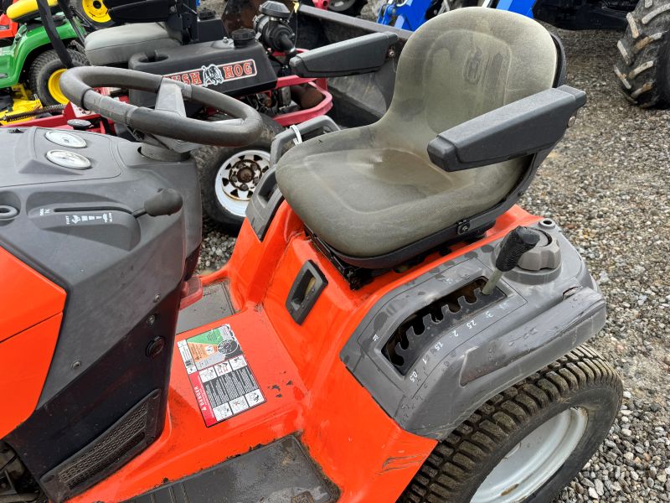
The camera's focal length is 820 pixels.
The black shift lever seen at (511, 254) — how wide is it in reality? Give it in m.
0.04m
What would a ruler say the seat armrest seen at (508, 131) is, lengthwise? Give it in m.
0.30m
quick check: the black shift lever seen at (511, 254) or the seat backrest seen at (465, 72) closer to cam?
The black shift lever
